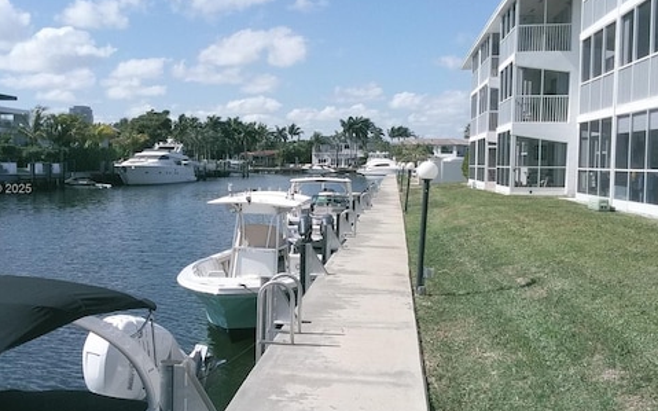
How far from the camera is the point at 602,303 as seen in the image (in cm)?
904

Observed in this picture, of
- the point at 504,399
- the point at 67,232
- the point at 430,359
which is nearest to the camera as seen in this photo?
the point at 504,399

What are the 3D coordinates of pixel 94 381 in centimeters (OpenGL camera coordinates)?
(-239, -179, -703)

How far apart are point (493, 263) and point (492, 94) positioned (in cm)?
2522

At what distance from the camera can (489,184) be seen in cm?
3624

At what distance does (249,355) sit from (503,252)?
5.51 m

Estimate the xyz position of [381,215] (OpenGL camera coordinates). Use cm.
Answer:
(210, -39, -2837)

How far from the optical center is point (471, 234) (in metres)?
18.3

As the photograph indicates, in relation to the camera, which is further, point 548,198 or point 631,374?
point 548,198

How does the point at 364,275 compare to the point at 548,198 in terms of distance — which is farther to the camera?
the point at 548,198

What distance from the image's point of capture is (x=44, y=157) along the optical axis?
77.1 meters

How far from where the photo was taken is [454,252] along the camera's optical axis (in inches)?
634

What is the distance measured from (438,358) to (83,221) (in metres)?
33.3

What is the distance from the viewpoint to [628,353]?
7045 mm

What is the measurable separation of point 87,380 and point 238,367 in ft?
17.3

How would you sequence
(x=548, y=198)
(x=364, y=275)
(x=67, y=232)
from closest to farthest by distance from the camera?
(x=364, y=275), (x=548, y=198), (x=67, y=232)

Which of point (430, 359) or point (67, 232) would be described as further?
point (67, 232)

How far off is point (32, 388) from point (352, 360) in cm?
567

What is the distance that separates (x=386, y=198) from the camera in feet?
133

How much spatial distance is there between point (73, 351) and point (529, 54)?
22.6 meters

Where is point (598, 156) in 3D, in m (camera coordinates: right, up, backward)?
(8.69, 1.61, -22.98)

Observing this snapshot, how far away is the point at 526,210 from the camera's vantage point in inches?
826

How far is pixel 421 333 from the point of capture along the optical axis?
887cm
